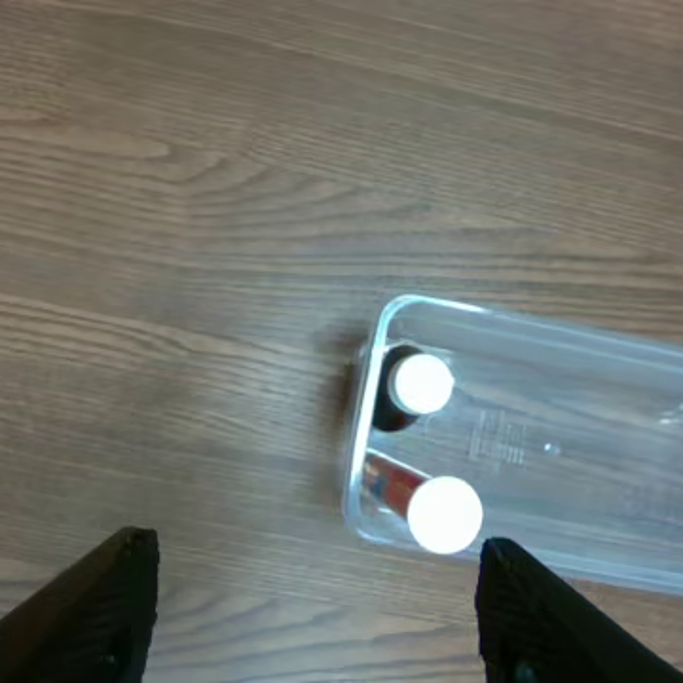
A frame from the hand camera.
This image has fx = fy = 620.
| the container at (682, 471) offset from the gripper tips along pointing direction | 0.288 meters. |
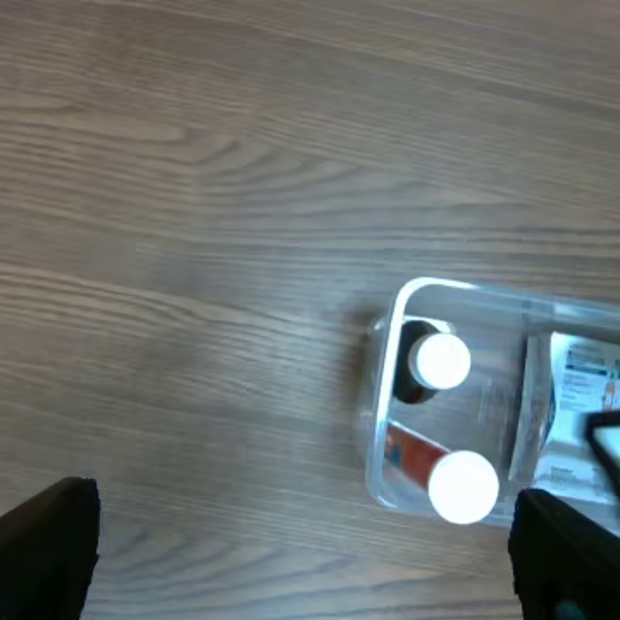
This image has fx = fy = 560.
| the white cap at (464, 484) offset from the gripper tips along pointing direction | 0.133 meters. |
